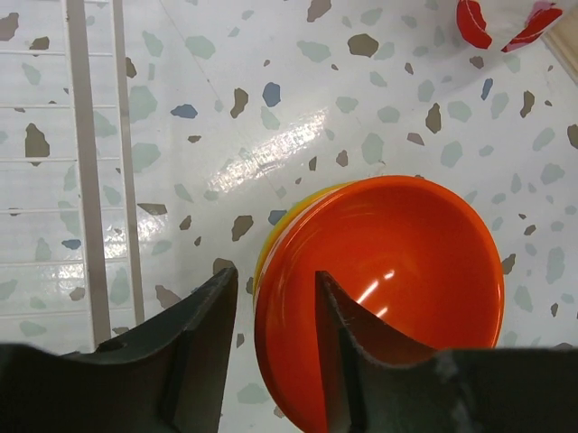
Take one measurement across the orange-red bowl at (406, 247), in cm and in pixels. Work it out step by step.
Real size: about 10.5 cm
Edges: (255, 346), (486, 228)
Size in the image = sqrt((486 - 255)^2 + (346 - 228)^2) = 259 px
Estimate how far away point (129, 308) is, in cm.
22.3
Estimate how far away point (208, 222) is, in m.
0.228
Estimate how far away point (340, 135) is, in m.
0.237
